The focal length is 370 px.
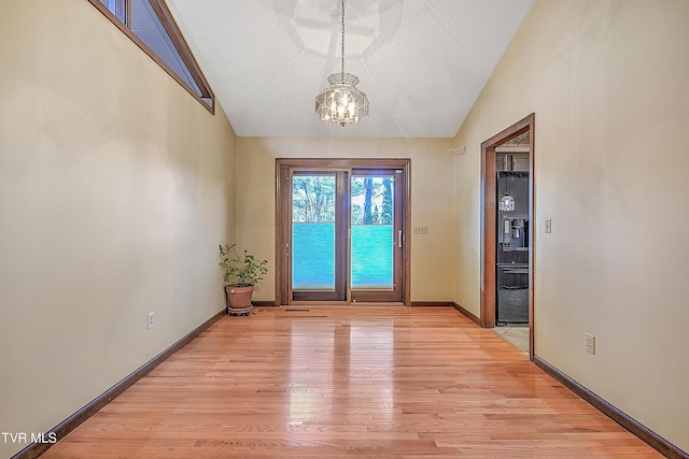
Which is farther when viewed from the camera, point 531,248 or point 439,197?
point 439,197

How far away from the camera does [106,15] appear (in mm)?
2307

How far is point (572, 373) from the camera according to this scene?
8.54 ft

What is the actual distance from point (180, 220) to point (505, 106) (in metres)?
3.37

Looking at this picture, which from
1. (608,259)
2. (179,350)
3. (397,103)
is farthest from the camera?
(397,103)

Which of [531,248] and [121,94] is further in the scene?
[531,248]

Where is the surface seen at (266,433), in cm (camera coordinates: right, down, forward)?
(-43, 113, 202)

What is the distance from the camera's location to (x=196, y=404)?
2.36 m

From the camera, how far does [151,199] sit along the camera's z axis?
2.89 metres

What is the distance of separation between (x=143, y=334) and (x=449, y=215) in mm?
4084

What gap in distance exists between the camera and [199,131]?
3896 millimetres

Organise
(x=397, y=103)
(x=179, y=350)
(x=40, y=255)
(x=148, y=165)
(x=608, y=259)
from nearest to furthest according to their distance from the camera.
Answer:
(x=40, y=255) → (x=608, y=259) → (x=148, y=165) → (x=179, y=350) → (x=397, y=103)

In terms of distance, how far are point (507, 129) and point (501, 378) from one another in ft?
7.62

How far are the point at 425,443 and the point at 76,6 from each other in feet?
10.1

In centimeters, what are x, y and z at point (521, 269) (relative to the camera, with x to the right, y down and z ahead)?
(209, 47, 432)

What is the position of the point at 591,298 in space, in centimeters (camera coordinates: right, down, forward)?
(163, 46, 243)

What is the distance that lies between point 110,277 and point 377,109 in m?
3.54

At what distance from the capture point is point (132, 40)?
2.62 meters

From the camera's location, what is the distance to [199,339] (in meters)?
3.75

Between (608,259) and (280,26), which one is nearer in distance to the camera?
(608,259)

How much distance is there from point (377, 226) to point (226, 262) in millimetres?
2273

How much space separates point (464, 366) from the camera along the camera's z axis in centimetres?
304

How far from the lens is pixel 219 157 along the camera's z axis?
453cm
